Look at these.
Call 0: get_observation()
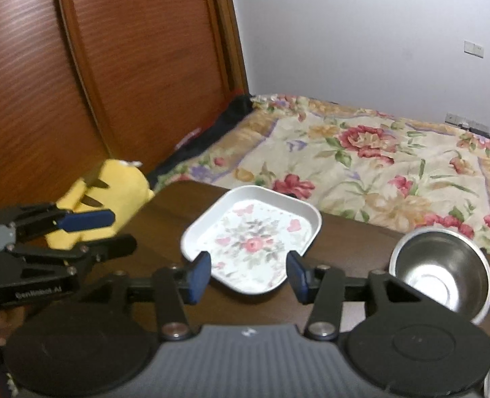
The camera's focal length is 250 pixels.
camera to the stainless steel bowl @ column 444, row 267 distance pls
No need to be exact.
8 inches.

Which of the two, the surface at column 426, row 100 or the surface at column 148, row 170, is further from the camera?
The surface at column 426, row 100.

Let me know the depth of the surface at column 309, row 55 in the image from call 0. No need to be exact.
63 inches.

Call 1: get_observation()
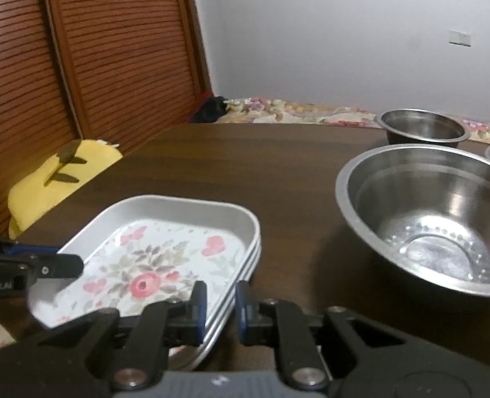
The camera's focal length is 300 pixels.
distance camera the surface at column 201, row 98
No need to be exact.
53 inches.

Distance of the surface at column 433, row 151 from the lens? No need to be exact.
9 inches.

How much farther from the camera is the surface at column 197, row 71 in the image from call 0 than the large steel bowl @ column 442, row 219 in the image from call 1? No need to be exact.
29 inches.

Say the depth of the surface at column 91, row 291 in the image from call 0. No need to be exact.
3 inches.

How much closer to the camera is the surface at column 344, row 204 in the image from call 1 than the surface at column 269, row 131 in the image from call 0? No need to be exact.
33 inches.

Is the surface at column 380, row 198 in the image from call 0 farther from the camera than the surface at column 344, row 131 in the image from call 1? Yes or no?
Yes.

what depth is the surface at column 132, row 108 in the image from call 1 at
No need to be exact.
40 inches.

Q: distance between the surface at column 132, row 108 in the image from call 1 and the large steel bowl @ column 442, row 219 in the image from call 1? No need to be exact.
41 inches.

